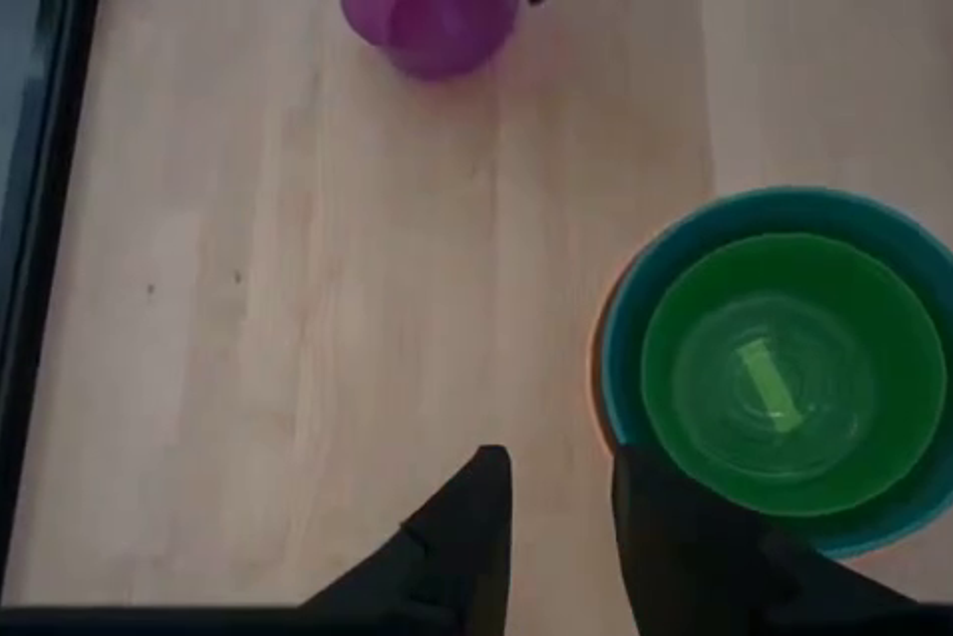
Question: To push the lime green bowl seen at (794, 369) out of the shot without it ever being centred, should the camera turn right or left? Format: JSON
Answer: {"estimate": "left"}

Question: Splitting the image down the middle, would the left piece hold less or more of the lime green bowl seen at (794, 369) than the right piece? Format: JSON
Answer: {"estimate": "less"}

Question: Does dragging the blue bowl seen at (838, 216) leftward take it away from the middle of the image? Format: JSON
Answer: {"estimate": "no"}

